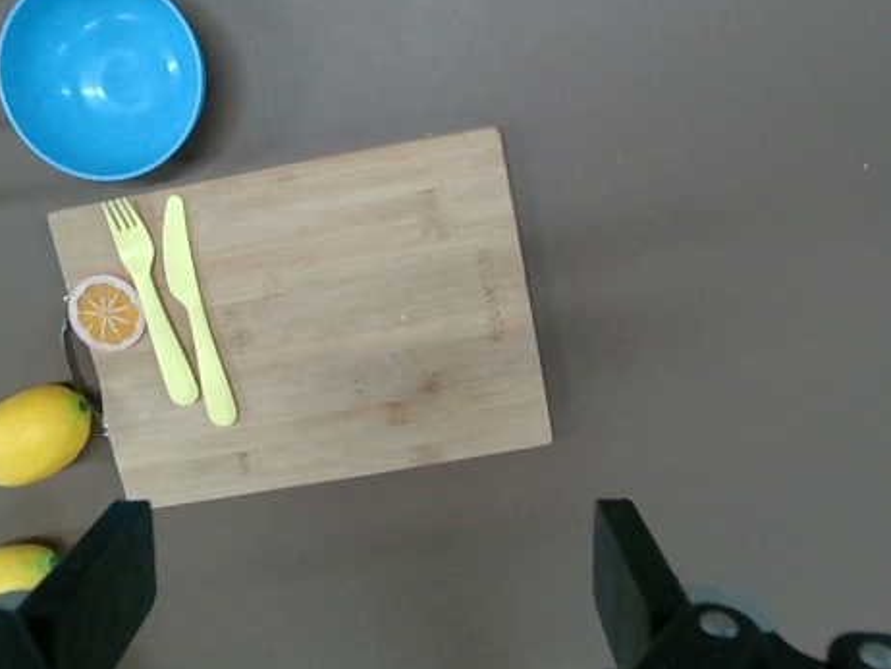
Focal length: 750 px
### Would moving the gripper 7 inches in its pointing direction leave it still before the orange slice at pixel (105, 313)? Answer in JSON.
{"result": true}

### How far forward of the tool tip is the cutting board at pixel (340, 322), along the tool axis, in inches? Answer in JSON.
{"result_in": 15}

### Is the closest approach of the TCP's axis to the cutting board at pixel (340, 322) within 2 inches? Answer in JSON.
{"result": false}

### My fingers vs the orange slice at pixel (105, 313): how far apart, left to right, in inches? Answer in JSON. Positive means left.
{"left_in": 9}

